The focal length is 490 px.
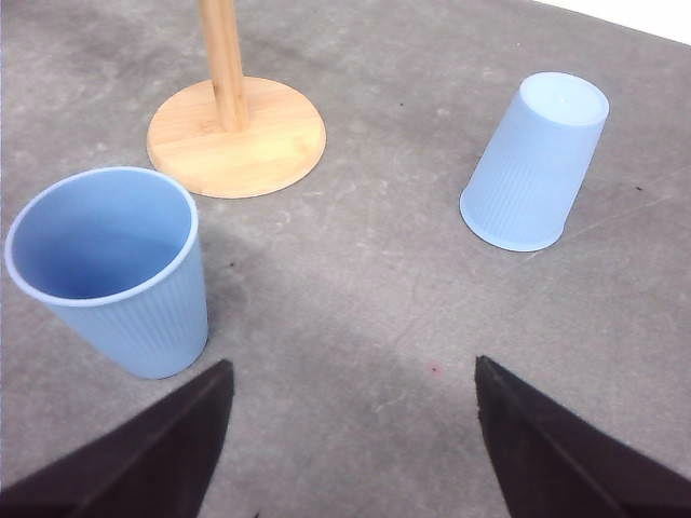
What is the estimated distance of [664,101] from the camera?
507 mm

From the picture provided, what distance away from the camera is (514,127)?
12.62 inches

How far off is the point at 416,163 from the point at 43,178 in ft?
0.996

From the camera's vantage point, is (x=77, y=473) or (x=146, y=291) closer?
(x=77, y=473)

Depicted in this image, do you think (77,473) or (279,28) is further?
(279,28)

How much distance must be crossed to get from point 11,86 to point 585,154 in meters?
0.500

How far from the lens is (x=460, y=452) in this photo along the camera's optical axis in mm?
281

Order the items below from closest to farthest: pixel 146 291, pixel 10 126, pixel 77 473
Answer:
pixel 77 473
pixel 146 291
pixel 10 126

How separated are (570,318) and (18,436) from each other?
1.142 ft

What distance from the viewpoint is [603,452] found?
0.265ft

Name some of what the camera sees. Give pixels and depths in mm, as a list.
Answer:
- cup (109, 271): 286 mm

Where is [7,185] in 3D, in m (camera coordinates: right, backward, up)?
(-0.273, -0.384, 0.057)

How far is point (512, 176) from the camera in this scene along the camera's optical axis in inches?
13.17

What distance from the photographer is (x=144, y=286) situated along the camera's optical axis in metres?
0.212

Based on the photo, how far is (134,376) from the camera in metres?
0.298

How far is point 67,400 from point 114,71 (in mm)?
336

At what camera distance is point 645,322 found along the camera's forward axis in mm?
342

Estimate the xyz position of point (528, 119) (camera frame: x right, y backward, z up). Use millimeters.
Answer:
(109, -308, 87)
